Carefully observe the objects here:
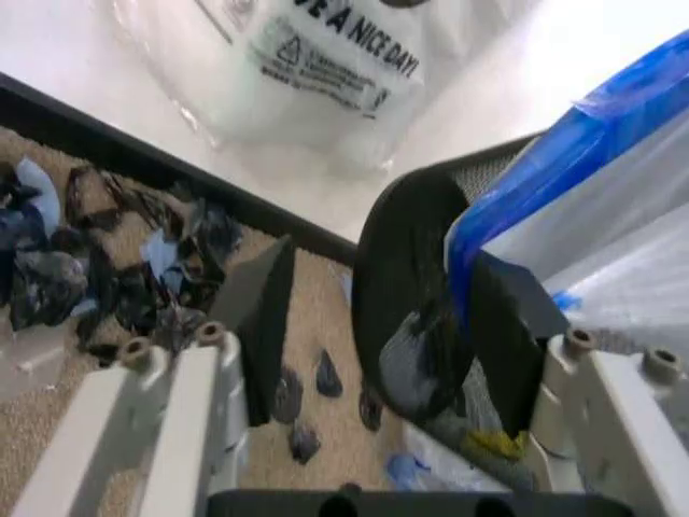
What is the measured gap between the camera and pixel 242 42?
22.0 cm

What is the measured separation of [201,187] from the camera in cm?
45.5

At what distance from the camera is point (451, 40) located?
33.7 centimetres

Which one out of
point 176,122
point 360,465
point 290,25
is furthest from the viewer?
point 360,465

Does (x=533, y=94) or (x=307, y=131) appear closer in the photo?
(x=307, y=131)

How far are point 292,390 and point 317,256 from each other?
195mm

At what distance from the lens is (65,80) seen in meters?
0.324

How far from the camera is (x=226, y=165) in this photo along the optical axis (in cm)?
44.4

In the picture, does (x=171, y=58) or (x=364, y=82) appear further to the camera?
(x=364, y=82)

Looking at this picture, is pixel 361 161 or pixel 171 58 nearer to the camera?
pixel 171 58

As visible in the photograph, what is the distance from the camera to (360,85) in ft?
1.002

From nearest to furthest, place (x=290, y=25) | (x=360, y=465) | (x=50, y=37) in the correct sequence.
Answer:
1. (x=290, y=25)
2. (x=50, y=37)
3. (x=360, y=465)

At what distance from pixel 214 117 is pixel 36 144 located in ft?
0.817

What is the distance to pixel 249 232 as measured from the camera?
528 mm

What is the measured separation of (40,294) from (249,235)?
0.844 ft

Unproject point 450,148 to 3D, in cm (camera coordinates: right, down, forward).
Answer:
(15.1, -12.6, 49.5)

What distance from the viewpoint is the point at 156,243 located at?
16.22 inches

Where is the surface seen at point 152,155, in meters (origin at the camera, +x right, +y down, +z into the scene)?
(-0.225, -0.097, 0.404)

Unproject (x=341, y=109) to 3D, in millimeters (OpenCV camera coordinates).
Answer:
(-2, -106, 315)

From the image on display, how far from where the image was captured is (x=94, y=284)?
35.1 centimetres

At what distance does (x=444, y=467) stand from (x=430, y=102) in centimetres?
42.6

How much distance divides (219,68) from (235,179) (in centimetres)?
24.3

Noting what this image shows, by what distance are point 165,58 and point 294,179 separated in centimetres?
26.2
